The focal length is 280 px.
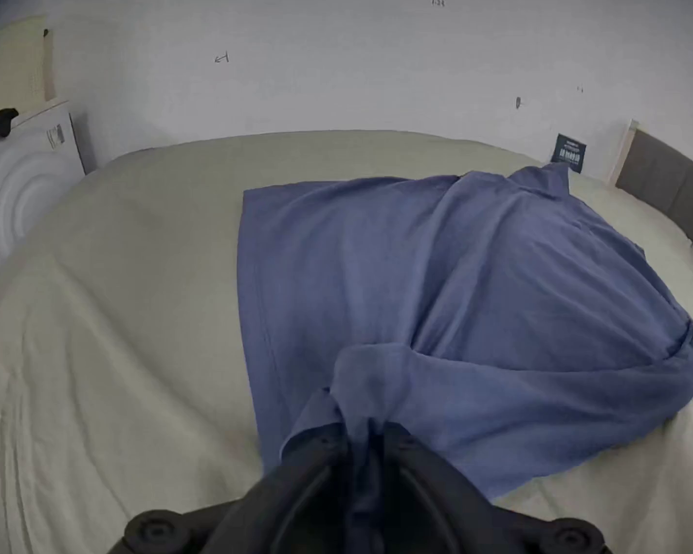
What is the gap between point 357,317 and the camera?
18.8cm

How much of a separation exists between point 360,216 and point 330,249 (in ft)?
0.191

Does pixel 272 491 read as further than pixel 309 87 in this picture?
No

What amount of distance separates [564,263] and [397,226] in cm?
18.9

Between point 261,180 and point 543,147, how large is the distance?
103.3cm

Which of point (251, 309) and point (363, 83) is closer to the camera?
point (251, 309)

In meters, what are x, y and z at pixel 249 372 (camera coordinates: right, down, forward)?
(-0.061, 0.058, 0.158)

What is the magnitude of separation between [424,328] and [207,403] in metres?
0.148

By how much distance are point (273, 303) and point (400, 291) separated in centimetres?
9.5

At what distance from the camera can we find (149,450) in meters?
0.113

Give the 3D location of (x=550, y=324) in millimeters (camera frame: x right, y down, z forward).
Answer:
(167, 35, 183)

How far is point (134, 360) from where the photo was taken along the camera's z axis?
0.156 meters

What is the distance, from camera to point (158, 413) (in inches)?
5.16

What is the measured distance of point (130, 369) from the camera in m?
0.151

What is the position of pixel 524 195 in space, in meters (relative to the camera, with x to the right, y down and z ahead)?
(0.266, -0.133, 0.355)

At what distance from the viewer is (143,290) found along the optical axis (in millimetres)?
210

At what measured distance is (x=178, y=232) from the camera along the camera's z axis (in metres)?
0.283

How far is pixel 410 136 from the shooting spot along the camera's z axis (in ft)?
2.357

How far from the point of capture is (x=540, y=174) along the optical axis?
429 millimetres

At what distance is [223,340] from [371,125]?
83.7cm

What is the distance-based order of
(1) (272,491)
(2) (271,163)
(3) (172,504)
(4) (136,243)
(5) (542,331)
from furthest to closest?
1. (2) (271,163)
2. (4) (136,243)
3. (5) (542,331)
4. (3) (172,504)
5. (1) (272,491)

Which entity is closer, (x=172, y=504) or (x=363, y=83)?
(x=172, y=504)

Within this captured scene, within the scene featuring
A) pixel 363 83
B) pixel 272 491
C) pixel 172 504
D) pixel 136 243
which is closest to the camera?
pixel 272 491
